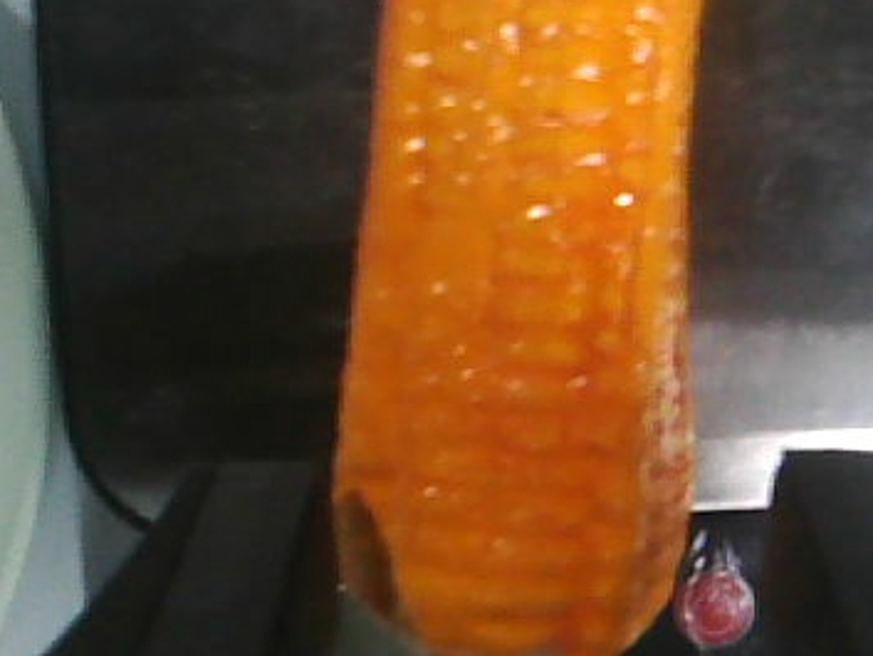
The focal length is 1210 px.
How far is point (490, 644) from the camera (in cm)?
12.5
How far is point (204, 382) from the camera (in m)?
0.167
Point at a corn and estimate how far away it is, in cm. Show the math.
Location: (513, 466)
Edge pixels: (373, 166), (684, 179)
Span in pixels = sqrt((684 - 373)^2 + (179 - 166)^2) = 311 px
Physical span: about 3.3 cm
Distance from the camera = focal length * physical span / span in pixels = 1210 * 3.3 / 311 = 12.8 cm
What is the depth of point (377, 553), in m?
0.126
